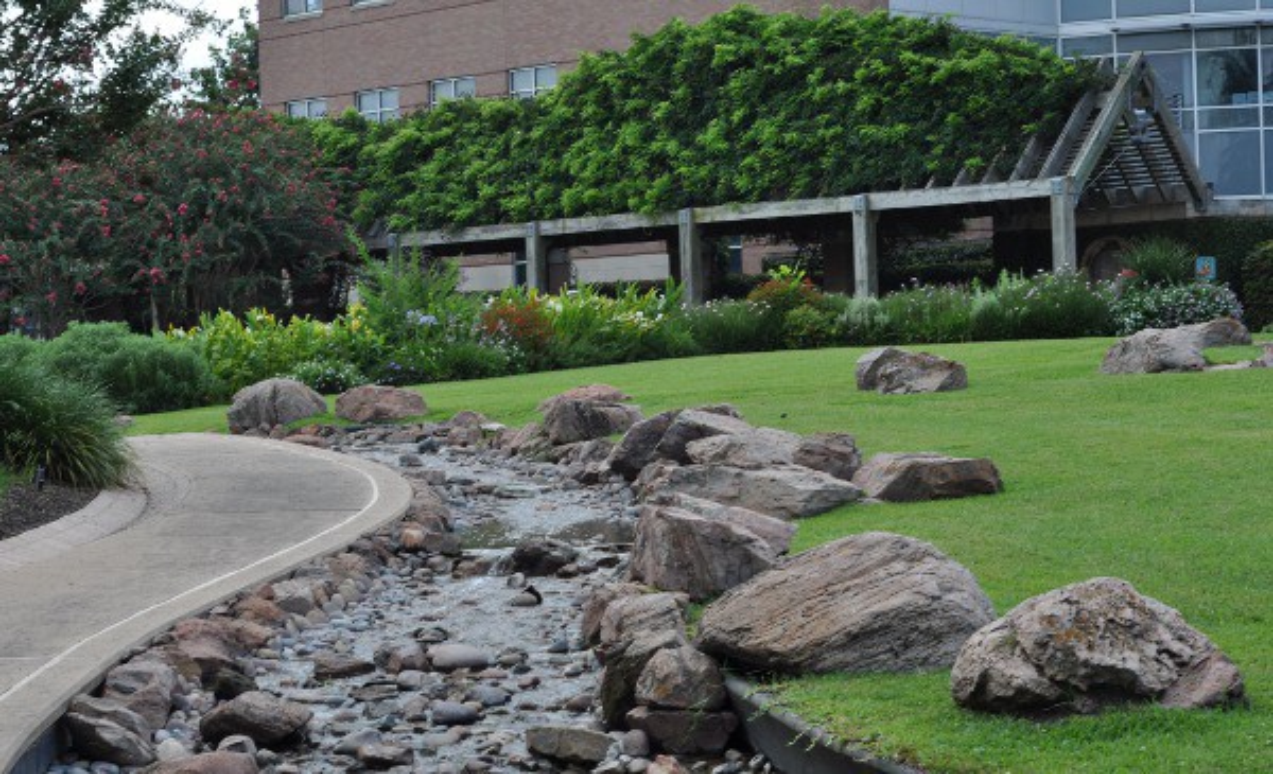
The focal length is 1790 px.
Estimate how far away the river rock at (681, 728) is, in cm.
607.8
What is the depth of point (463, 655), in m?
7.535
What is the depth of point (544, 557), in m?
9.789
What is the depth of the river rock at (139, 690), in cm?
660.9
